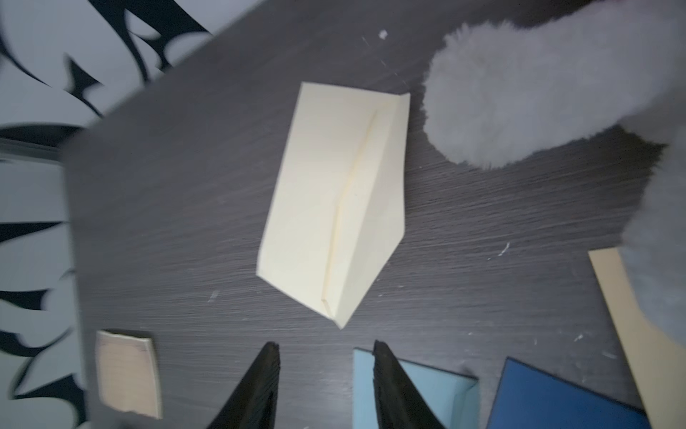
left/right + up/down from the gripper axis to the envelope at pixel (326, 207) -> left: 0.7cm and down: 2.1cm
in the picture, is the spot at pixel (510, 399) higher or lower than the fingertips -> lower
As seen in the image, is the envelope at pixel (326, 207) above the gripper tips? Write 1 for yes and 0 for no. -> 1
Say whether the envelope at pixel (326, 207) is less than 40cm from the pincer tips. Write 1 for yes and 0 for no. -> 1
